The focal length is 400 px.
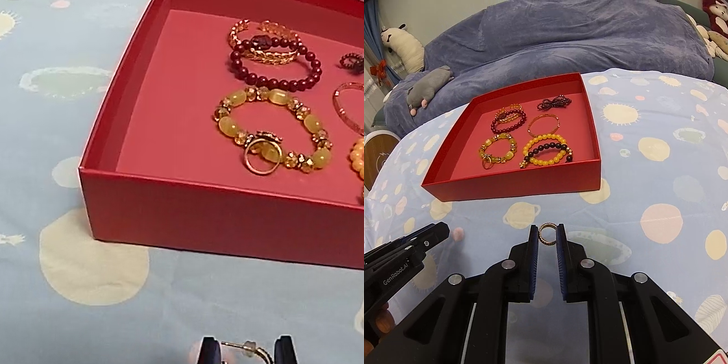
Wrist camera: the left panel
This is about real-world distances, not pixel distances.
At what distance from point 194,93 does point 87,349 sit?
0.17 metres

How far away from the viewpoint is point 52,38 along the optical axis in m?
0.29

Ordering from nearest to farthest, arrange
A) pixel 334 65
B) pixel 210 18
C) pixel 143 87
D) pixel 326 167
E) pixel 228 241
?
pixel 228 241 → pixel 326 167 → pixel 143 87 → pixel 334 65 → pixel 210 18

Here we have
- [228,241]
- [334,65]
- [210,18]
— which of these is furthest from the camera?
[210,18]

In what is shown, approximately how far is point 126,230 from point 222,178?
6.5cm

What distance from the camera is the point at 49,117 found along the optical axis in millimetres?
236

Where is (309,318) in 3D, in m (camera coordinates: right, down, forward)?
(0.056, 0.060, 0.165)

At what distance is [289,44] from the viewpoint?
28.9 cm

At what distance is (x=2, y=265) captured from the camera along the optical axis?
0.17 m

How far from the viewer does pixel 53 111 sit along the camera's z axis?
0.24m

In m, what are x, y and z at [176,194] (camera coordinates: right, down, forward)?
(-0.002, 0.005, 0.150)

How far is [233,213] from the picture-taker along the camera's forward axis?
15.5 centimetres

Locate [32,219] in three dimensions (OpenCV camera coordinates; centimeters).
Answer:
(-7.4, 1.6, 18.8)

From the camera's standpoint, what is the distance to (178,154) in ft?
0.72

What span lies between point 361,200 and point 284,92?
0.294ft

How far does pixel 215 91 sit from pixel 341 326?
0.17m

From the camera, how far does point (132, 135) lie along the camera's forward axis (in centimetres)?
22.7

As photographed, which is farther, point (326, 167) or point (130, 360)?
point (326, 167)

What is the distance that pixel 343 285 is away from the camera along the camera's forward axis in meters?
0.18

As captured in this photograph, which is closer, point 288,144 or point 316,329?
point 316,329

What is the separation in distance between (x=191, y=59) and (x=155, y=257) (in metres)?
0.16

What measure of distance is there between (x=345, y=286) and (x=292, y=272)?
27 mm
